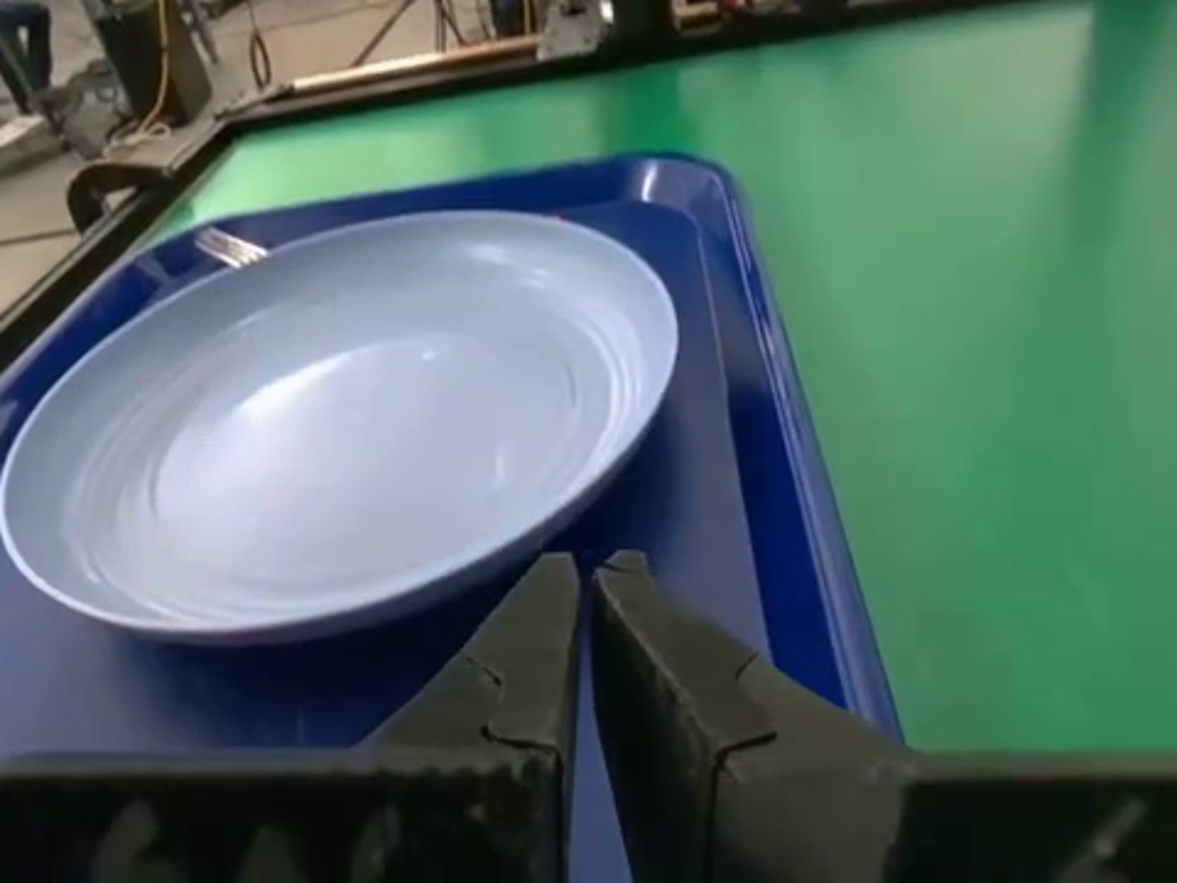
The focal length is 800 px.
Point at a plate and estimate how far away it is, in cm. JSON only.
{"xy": [337, 432], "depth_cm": 29.3}
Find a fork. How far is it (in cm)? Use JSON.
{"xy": [221, 246], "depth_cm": 45.2}
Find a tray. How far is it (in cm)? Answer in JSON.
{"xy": [8, 678], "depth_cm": 24.6}
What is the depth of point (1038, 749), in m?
0.180
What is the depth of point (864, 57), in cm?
47.5
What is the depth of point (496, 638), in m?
0.078
